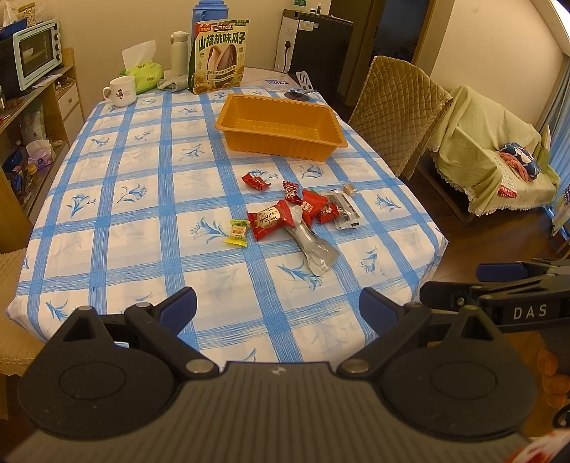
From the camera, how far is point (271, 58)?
It's about 1.382 metres away.
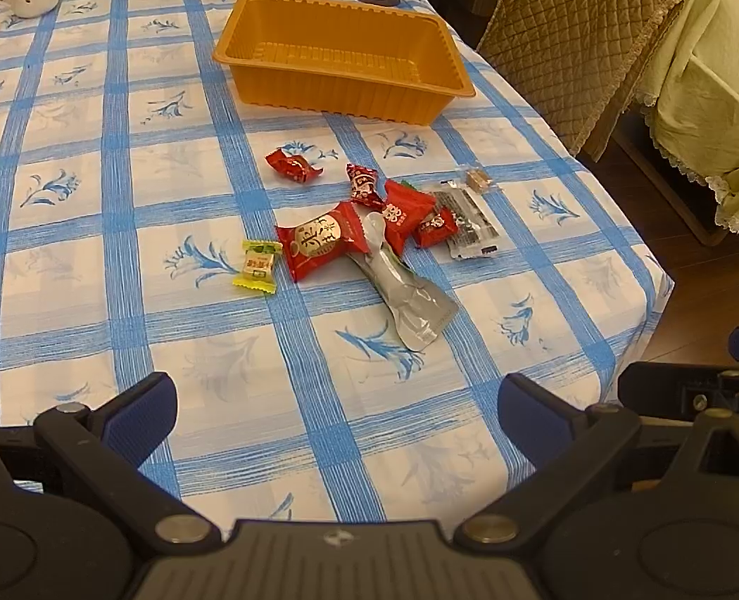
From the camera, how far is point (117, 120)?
It's about 0.482 metres away.
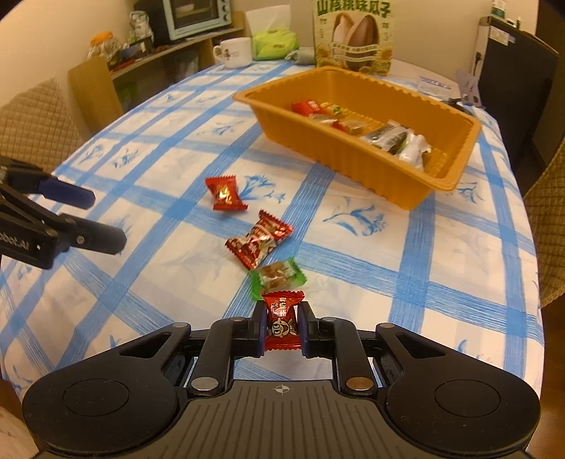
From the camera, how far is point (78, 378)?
It's about 0.047 metres away.
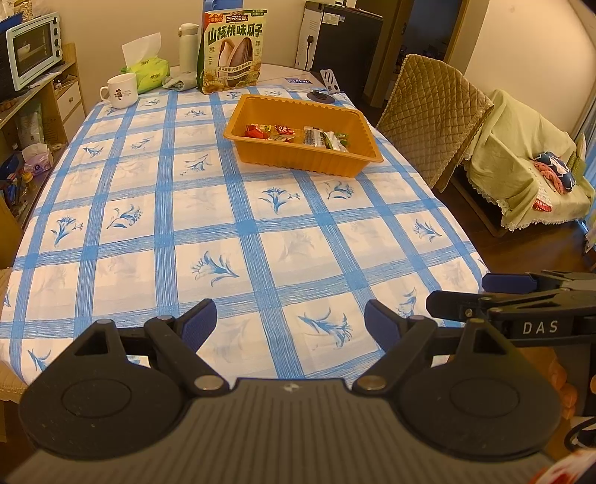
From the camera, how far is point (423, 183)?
It's about 0.546 metres away.
